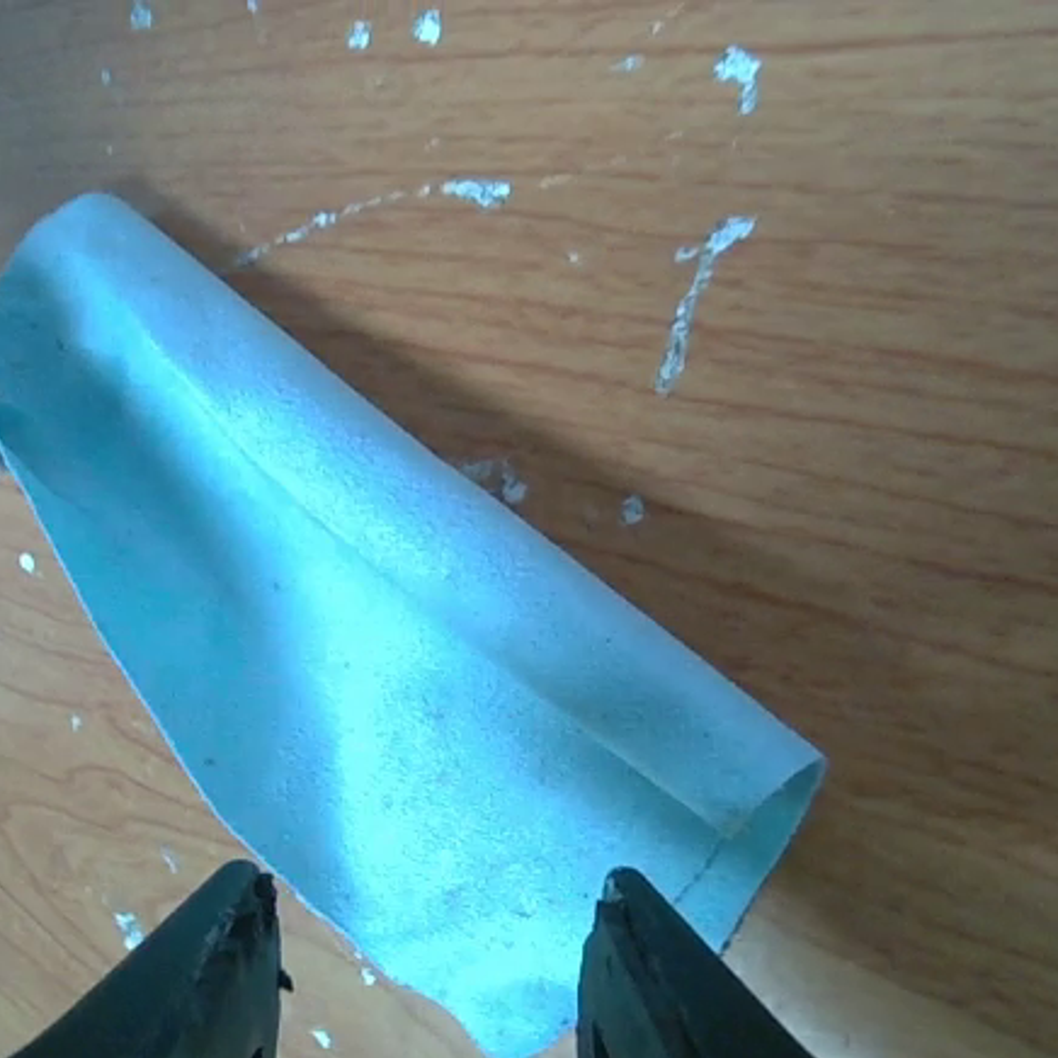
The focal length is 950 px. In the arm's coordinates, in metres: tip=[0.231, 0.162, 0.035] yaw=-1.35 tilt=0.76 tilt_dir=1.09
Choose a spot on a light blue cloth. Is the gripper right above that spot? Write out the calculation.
Light blue cloth: at (425, 714)
Where the gripper would land: (560, 839)
Offset right in the image ≈ -0.019 m
Offset up in the image ≈ 0.014 m
Image right, in the arm's axes = (cos(yaw), sin(yaw)) = (cos(-1.35), sin(-1.35)) = (0.219, -0.976)
Image up, in the arm's axes = (-sin(yaw), cos(yaw)) = (0.976, 0.219)
Move = offset right × image right + offset up × image up = -0.019 × (0.219, -0.976) + 0.014 × (0.976, 0.219) = (0.010, 0.022) m
Target = tip + move = (0.231, 0.162) + (0.010, 0.022) = (0.241, 0.184) m
Distance to move = √(0.010² + 0.022²) = 0.024 m
Lined up (within 0.02 m)? 0.024 ≥ 0.02, so no
